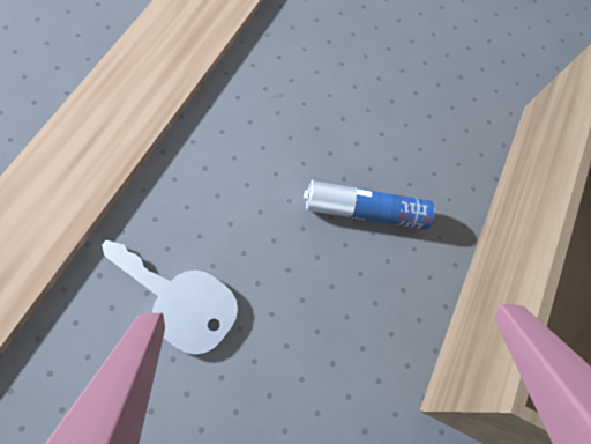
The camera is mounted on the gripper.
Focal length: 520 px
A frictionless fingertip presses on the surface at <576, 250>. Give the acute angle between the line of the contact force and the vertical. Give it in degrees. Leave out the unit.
0
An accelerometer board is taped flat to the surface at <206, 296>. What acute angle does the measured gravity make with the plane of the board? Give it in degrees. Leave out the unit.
90
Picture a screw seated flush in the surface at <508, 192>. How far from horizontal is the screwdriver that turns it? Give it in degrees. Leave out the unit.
0
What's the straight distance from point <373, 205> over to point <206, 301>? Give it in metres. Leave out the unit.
0.06
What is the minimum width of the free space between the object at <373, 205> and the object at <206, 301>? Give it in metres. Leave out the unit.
0.04
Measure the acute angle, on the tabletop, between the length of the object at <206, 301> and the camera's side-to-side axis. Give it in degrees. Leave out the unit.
35
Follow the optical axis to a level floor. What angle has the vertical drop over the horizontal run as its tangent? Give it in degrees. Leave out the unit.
68
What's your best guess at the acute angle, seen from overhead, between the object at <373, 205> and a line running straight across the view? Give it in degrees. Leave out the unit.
6
